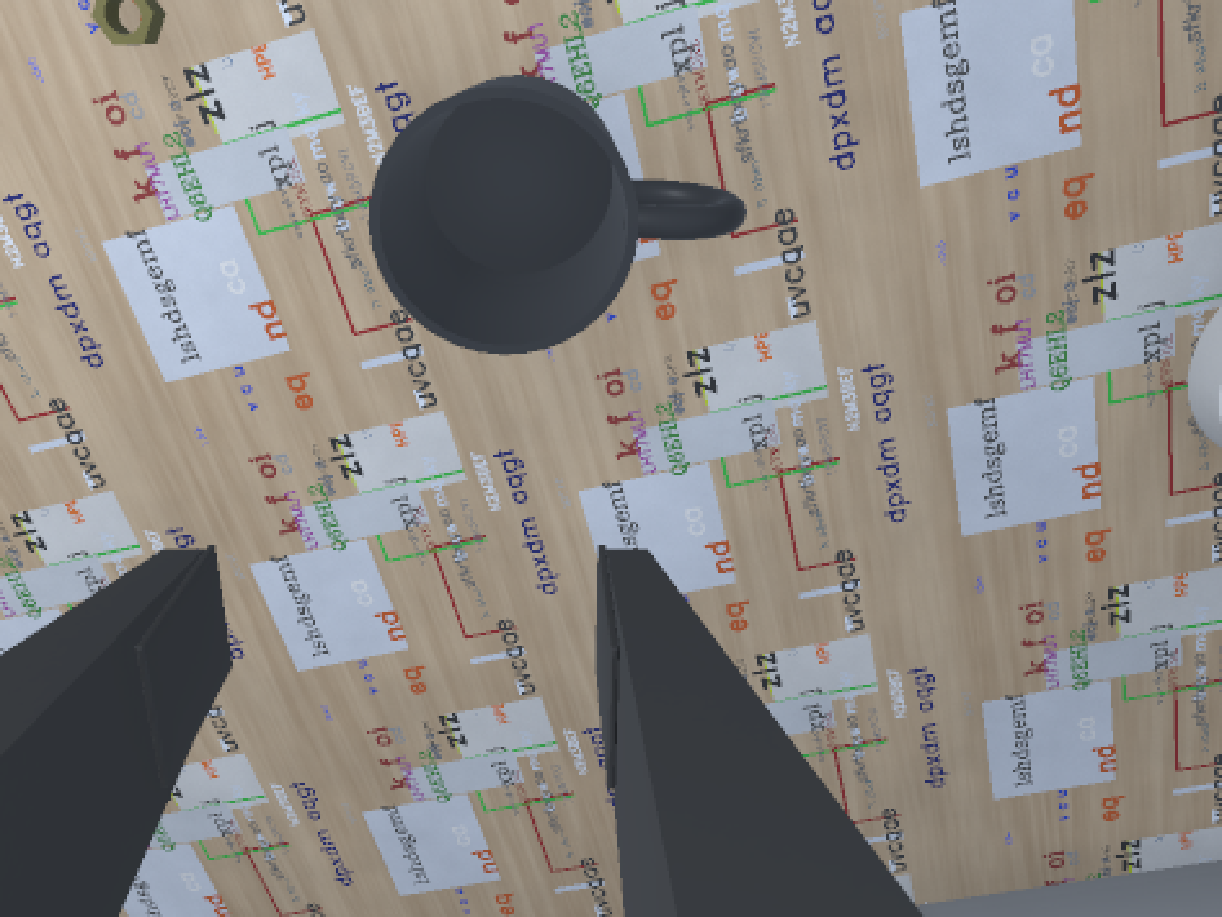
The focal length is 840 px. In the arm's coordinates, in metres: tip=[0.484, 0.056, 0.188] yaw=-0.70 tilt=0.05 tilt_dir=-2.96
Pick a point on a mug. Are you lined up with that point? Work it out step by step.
Mug: pixel (520, 215)
Going straight down, the gripper lands at: (520, 205)
Error right in the image ≈ 0.000 m
Error up in the image ≈ -0.004 m
Image right, in the arm's axes = (cos(yaw), sin(yaw)) = (cos(-0.70), sin(-0.70)) = (0.765, -0.644)
Image up, in the arm's axes = (-sin(yaw), cos(yaw)) = (0.644, 0.765)
Move = error right × image right + error up × image up = 0.000 × (0.765, -0.644) + (-0.004) × (0.644, 0.765) = (-0.003, -0.003) m
New position = tip + move = (0.484, 0.056) + (-0.003, -0.003) = (0.481, 0.053) m
Distance to move = √((-0.003)² + (-0.003)²) = 0.004 m
Lined up (within 0.02 m)? 0.004 < 0.02, so yes
